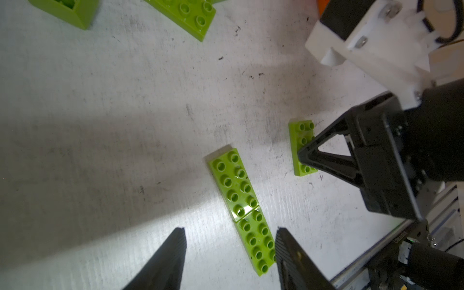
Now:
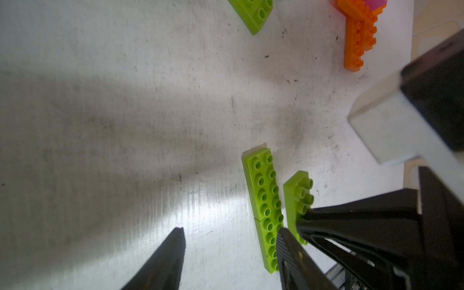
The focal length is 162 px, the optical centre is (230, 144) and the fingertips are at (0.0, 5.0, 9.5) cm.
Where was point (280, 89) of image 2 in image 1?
[243, 86]
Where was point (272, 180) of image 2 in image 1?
[243, 179]
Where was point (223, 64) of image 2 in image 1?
[172, 76]
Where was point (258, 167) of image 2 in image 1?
[221, 168]
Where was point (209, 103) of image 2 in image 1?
[162, 116]
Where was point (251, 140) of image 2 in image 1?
[216, 143]
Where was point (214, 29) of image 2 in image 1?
[158, 47]
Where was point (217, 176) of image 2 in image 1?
[182, 182]
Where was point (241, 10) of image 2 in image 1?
[181, 22]
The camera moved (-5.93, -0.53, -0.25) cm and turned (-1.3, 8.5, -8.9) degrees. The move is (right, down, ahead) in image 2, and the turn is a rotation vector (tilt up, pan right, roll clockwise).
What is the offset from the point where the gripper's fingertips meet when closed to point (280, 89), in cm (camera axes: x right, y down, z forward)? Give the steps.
Same point in image 1: (243, 86)
Lens distortion: small
With the camera's turn undone = (243, 86) rotated by (1.3, -8.5, 8.9) degrees = (228, 83)
Parallax in x = 228 − 280 = -52 px
Pixels from centre = 228 − 230 = -2 px
Depth = (focal length × move right − pixels from centre × move ahead) ÷ parallax = (162 × (-5.93) − (-2) × (-0.25)) ÷ (-52) = (-960.66 − 0.5) ÷ (-52) = -961.16 ÷ (-52) = 18.5 cm
Right of the camera ≈ 5.7 cm
Down from the camera ≈ -5.9 cm
From the fingertips = (right, down, depth) − fingertips = (5.7, -5.9, 18.5) − (0.0, 5.0, 9.5) = (5.7, -10.9, 9.0) cm
Between the fingers? no
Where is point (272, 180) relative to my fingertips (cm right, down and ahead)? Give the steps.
Same point in image 1: (243, 179)
Lens distortion: small
With the camera's turn undone = (243, 179) rotated by (1.3, -8.5, 8.9) degrees = (214, 175)
Parallax in x = 214 − 272 = -58 px
Pixels from centre = 214 − 230 = -16 px
Depth = (focal length × move right − pixels from centre × move ahead) ÷ parallax = (162 × (-5.93) − (-16) × (-0.25)) ÷ (-58) = (-960.66 − 4) ÷ (-58) = -964.66 ÷ (-58) = 16.6 cm
Right of the camera ≈ 4.3 cm
Down from the camera ≈ 3.4 cm
From the fingertips = (right, down, depth) − fingertips = (4.3, 3.4, 16.6) − (0.0, 5.0, 9.5) = (4.3, -1.6, 7.1) cm
Between the fingers? no
